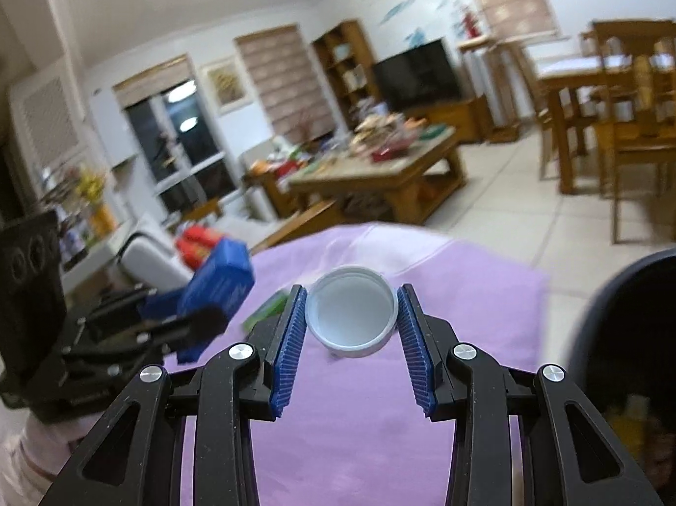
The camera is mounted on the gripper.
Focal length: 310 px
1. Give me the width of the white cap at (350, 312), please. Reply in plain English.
Best guess: 3.7 centimetres.
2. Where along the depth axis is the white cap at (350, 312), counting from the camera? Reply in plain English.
Estimated at 12.0 centimetres.
